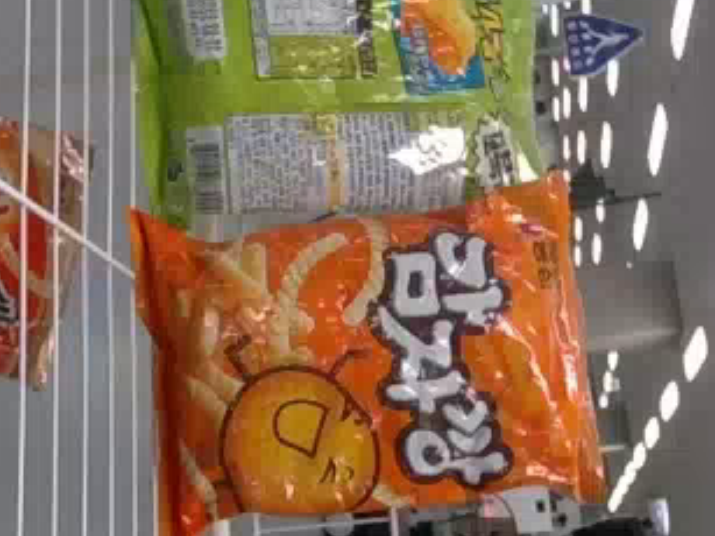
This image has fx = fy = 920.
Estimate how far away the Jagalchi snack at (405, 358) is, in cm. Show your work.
Physical size ≈ 21.6 cm
Edges: (155, 383), (583, 341)
Size in the image = √((583 - 155)² + (383 - 341)²) = 430 px
Depth = focal length × physical size / size in the image = 920 × 21.6 / 430 = 46.2 cm
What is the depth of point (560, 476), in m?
0.47
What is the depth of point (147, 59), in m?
0.47
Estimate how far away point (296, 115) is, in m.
0.47
